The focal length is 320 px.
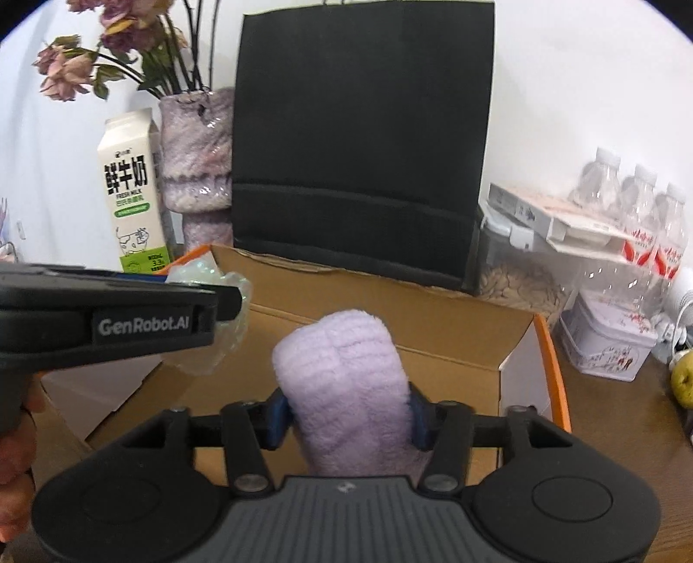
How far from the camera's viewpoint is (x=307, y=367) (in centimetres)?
11.5

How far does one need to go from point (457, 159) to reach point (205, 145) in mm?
259

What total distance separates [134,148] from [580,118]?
527mm

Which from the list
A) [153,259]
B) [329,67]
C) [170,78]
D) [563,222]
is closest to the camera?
[563,222]

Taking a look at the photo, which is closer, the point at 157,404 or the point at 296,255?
the point at 157,404

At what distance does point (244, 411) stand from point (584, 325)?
32.9cm

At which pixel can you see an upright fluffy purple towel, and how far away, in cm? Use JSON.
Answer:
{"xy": [346, 381], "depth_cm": 11.2}

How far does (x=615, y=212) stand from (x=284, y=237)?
15.45 inches

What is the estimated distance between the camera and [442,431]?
3.13 inches

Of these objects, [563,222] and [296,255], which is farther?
[296,255]

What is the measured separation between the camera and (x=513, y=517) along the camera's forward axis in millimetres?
42

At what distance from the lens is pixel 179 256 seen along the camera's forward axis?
0.40 metres

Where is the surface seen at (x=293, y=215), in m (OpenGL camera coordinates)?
(-0.056, 0.099, -0.315)

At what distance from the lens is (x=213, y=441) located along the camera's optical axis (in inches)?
3.39

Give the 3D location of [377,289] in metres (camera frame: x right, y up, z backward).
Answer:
(0.025, 0.020, -0.272)

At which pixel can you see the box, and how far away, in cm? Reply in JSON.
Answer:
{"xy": [433, 322], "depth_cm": 27.0}

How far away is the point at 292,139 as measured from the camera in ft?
0.90

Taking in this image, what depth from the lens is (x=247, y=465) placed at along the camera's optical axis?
6.2 cm

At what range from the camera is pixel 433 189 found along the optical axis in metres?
0.26
